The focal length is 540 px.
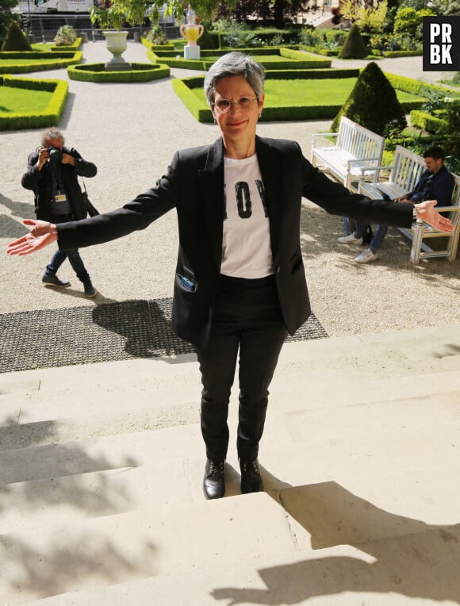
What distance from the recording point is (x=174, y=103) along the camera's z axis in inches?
663

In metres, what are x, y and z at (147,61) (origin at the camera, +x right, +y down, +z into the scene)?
(-4.18, -12.29, 27.31)

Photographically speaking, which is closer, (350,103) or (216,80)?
(216,80)

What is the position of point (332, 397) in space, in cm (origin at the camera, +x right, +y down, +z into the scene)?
(69, 64, 362)

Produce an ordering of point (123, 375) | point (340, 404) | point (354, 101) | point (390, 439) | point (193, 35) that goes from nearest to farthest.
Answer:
point (390, 439) < point (340, 404) < point (123, 375) < point (354, 101) < point (193, 35)

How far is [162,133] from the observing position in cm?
1316

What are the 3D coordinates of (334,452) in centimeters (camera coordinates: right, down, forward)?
(53, 76, 274)

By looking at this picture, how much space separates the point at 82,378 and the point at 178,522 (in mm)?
2500

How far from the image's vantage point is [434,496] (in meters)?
2.22

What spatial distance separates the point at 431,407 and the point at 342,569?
5.54ft

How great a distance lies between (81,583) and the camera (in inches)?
73.3

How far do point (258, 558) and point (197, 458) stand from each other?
1.02 metres

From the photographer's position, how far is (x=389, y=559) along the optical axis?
5.92 ft

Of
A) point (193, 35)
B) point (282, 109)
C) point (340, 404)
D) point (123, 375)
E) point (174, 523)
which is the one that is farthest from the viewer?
point (193, 35)

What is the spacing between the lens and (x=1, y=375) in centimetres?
461

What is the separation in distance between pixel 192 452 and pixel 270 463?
17.6 inches

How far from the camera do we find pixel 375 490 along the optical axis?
2.29 m

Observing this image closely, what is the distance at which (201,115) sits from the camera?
14.1 m

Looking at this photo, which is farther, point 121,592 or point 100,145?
point 100,145

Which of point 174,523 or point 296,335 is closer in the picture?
point 174,523

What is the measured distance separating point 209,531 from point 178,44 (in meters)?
37.5

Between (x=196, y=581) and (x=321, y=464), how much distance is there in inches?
43.5

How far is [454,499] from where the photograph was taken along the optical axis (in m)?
2.20
